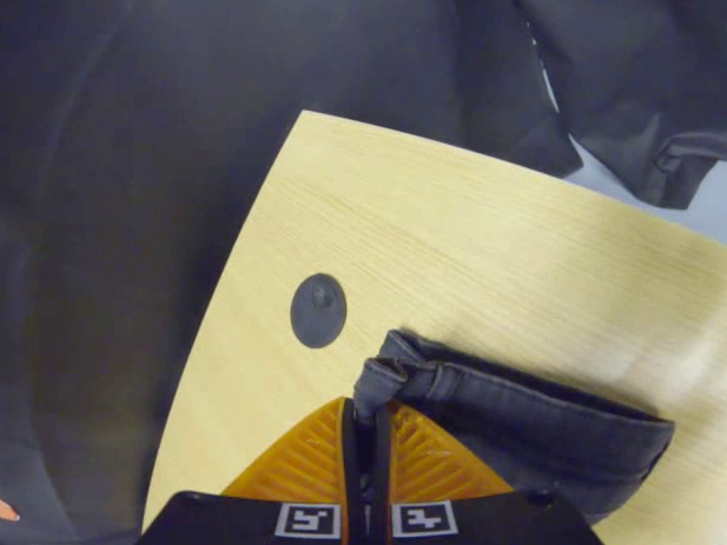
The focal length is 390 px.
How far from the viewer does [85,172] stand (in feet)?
0.807

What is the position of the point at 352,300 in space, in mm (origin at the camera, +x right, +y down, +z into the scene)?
(-7, 21, 246)

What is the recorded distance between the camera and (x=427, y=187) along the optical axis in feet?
0.725

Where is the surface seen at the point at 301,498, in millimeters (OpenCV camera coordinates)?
(-15, 65, 79)

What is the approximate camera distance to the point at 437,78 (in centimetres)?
36.9

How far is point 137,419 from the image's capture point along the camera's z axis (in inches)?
16.10

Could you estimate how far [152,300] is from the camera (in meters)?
0.351

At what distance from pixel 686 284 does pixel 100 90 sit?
0.403 metres

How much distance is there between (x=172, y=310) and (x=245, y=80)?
0.276 meters

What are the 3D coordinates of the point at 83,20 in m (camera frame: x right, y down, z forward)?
(-0.225, -0.218, 0.169)

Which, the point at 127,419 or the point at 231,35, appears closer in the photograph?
the point at 231,35

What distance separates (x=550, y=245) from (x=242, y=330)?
27.1cm

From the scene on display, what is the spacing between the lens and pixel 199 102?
282 millimetres

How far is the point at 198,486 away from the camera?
365 millimetres

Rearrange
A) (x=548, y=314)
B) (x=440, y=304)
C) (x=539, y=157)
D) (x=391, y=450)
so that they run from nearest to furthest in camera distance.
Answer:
(x=391, y=450)
(x=548, y=314)
(x=440, y=304)
(x=539, y=157)

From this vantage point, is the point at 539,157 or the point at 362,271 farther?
the point at 539,157

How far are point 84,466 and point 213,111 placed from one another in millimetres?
595

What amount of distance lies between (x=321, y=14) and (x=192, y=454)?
56.5cm

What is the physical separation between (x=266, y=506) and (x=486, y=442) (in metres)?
0.114

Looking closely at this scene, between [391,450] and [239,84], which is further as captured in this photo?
[239,84]

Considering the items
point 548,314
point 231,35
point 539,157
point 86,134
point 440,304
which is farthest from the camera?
point 539,157

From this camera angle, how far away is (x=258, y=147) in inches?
13.53

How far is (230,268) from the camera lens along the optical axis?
1.189 feet
